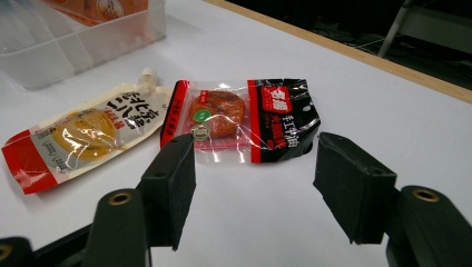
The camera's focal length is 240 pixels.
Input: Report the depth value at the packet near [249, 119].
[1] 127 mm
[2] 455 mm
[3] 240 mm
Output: [3] 240 mm
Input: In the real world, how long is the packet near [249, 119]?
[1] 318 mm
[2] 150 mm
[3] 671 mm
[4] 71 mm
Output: [2] 150 mm
